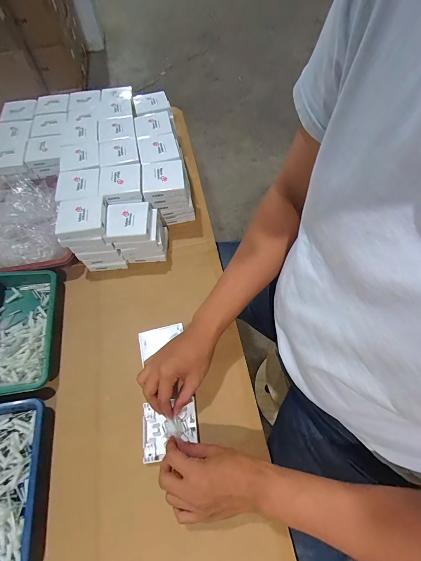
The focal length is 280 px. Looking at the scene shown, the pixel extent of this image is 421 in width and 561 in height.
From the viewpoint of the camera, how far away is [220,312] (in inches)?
16.98

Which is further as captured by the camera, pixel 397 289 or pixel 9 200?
pixel 9 200

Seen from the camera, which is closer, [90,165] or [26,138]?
[90,165]

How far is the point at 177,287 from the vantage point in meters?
0.584

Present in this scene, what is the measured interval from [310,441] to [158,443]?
0.786 ft

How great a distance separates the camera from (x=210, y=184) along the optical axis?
1.814m

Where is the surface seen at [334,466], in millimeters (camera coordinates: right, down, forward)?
(176, 263, 391)

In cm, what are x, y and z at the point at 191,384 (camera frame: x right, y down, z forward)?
(-2.9, 16.1, 42.8)

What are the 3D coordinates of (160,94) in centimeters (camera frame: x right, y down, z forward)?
(-13.1, -48.2, 71.5)

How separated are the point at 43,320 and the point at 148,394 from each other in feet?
0.870

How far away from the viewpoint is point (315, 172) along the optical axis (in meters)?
0.268

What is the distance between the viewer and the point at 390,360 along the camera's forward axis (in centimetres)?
21.8

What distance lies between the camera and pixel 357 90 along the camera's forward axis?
216 millimetres

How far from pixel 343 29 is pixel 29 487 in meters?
0.675

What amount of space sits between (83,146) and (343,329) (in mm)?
633

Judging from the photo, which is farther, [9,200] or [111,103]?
[111,103]

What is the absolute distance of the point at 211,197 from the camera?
5.930 feet

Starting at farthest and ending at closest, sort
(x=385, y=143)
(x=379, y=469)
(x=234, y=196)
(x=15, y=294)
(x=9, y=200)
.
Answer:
(x=234, y=196) > (x=9, y=200) > (x=15, y=294) > (x=379, y=469) > (x=385, y=143)

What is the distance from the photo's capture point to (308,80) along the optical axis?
0.302 m

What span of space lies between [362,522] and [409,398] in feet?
0.566

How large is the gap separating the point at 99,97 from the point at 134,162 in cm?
28.9

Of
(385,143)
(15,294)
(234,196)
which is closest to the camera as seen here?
(385,143)

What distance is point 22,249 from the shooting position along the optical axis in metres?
0.584
